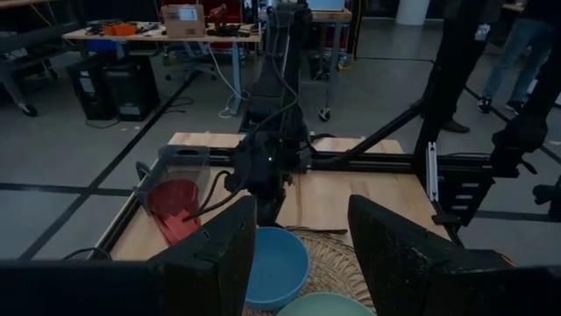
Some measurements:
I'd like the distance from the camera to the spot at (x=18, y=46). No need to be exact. It's 10 ft away.
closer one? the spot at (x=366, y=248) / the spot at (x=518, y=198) That's the spot at (x=366, y=248).
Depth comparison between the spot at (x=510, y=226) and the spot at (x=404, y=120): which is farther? Farther: the spot at (x=510, y=226)
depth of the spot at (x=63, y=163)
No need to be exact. Roughly 8 ft from the viewpoint.
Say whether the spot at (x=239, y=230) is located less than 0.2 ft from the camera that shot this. No
